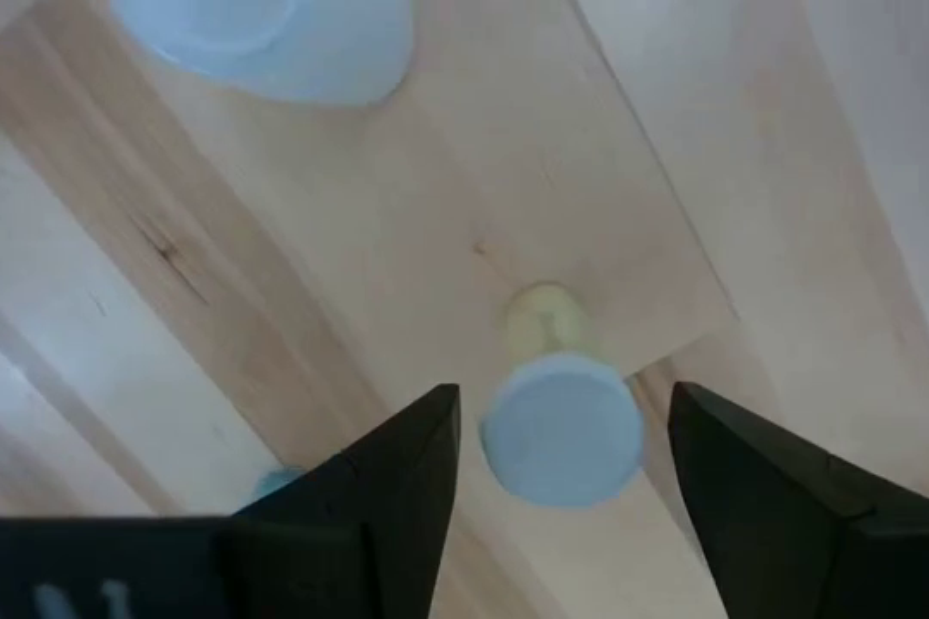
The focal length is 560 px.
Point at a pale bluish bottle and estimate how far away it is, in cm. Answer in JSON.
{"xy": [320, 52], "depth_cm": 8.6}
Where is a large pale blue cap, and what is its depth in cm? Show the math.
Location: (565, 420)
Opposite edges: (491, 467), (634, 400)
Size in the image = √((634 - 491)² + (467 - 400)²) = 158 px
Real size ≈ 2.6 cm
Depth = focal length · real size / size in the image = 560 · 2.6 / 158 = 9.2 cm
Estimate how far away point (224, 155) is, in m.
0.138
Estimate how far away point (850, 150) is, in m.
0.139
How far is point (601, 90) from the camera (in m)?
0.134
